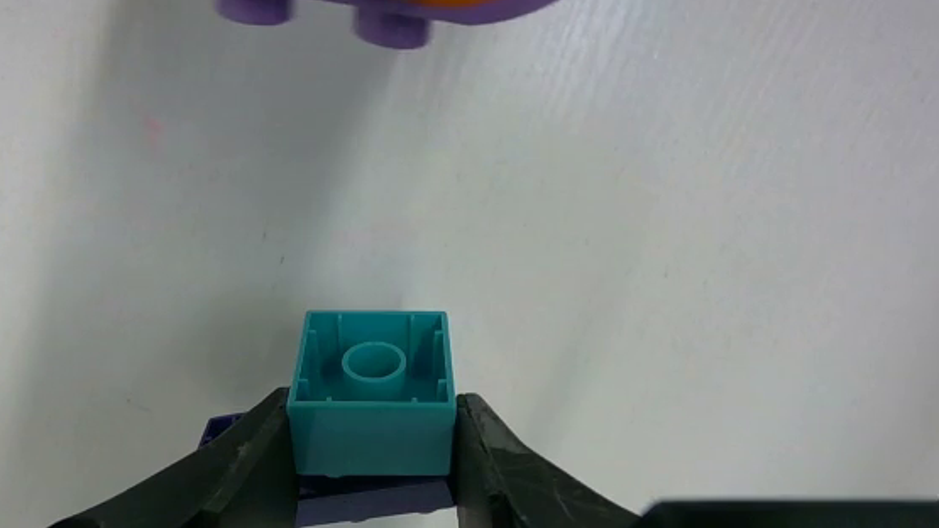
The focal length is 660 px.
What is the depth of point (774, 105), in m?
0.188
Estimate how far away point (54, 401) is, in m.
0.171
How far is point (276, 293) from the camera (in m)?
0.174
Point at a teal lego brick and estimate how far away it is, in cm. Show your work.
Pixel: (373, 408)
Edge pixels: (290, 394), (454, 394)
Size in pixels = 454 - 290 = 164 px
Actual size: about 3.2 cm
Depth = focal length * actual size / size in pixels = 660 * 3.2 / 164 = 12.9 cm
